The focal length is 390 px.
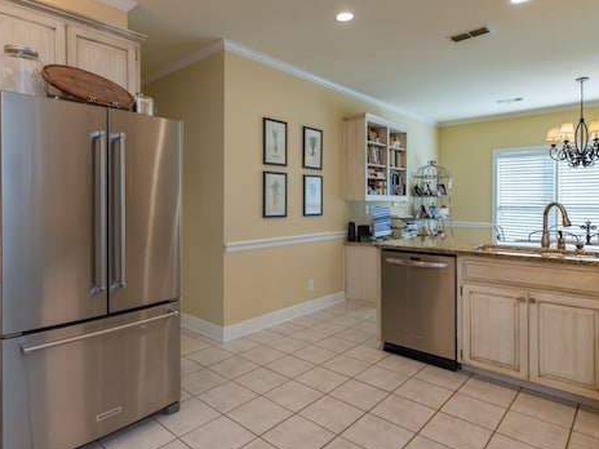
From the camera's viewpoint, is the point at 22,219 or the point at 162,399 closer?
the point at 22,219

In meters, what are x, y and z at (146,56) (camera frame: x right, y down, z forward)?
(-1.55, -1.70, 3.97)

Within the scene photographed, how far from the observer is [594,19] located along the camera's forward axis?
3295 mm

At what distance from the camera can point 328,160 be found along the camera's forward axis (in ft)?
16.1

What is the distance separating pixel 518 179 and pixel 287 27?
508 cm

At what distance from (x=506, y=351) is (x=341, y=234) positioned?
2.64 m

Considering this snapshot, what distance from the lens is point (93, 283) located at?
202 cm

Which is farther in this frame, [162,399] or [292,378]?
[292,378]

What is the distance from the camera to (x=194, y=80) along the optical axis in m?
3.98

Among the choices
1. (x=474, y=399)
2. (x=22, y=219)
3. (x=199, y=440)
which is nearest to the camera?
(x=22, y=219)

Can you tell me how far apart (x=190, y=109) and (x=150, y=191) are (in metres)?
2.06

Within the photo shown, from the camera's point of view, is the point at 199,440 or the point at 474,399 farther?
the point at 474,399

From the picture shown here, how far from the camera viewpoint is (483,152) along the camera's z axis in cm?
702

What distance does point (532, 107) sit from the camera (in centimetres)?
625

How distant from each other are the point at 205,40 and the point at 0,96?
2.25 meters

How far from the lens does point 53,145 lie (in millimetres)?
1886

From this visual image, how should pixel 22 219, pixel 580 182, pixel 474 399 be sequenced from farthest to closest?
pixel 580 182
pixel 474 399
pixel 22 219

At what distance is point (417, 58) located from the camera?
4135 mm

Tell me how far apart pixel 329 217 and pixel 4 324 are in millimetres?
3671

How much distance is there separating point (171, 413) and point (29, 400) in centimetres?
84

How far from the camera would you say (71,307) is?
1952 mm

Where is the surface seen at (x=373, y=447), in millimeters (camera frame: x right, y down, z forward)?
(401, 1209, 2104)

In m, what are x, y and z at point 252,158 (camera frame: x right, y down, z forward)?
(-0.48, -0.66, 3.93)
